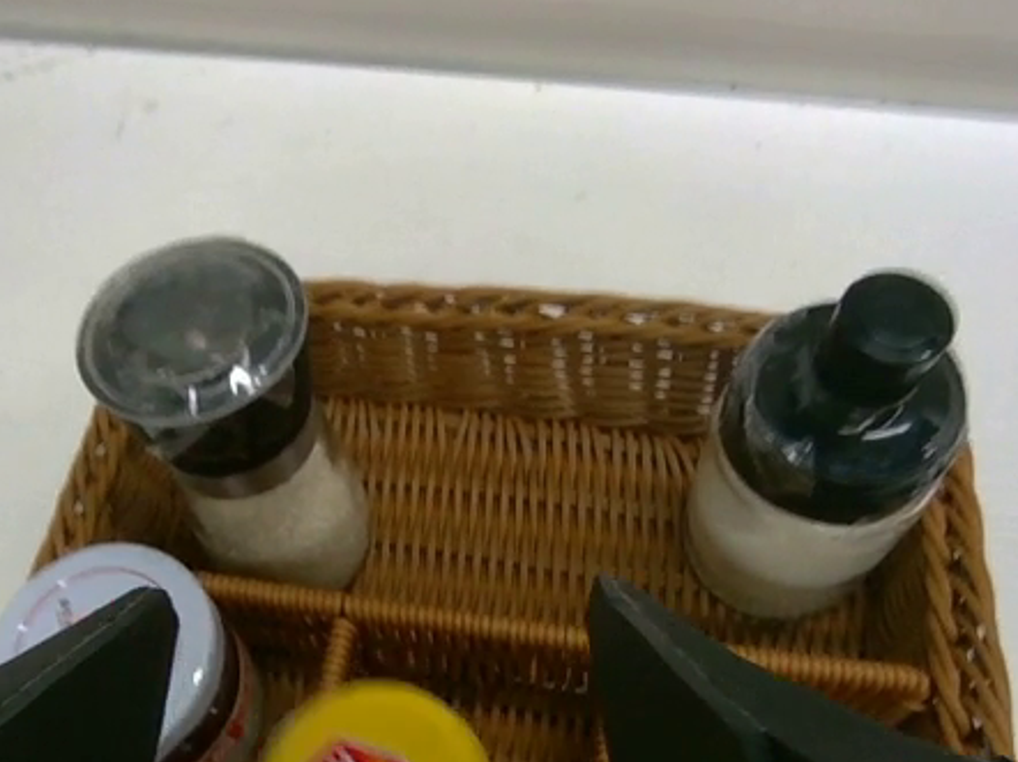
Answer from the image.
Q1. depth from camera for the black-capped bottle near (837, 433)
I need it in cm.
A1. 22.3

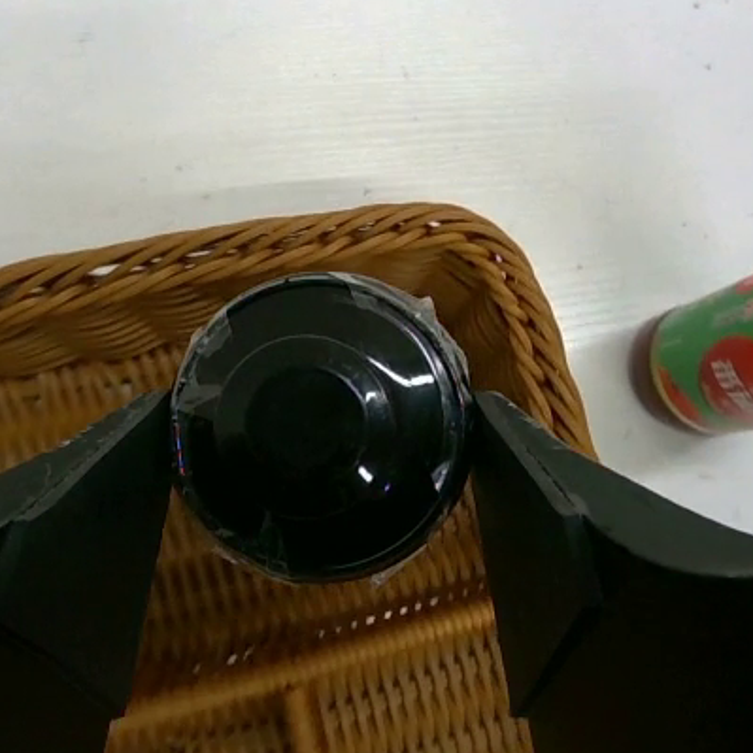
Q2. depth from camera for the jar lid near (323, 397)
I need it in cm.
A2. 12.8

